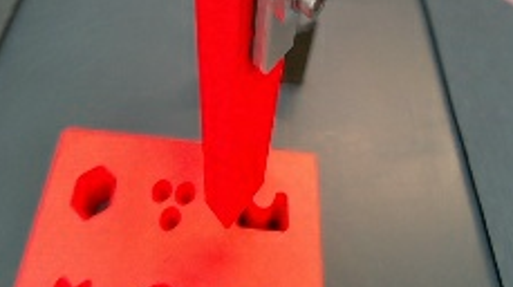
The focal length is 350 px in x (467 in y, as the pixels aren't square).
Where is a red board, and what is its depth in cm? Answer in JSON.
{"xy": [124, 229], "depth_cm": 27.9}
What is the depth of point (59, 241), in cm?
27.3
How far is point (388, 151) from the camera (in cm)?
37.3
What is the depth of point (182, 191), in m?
0.300
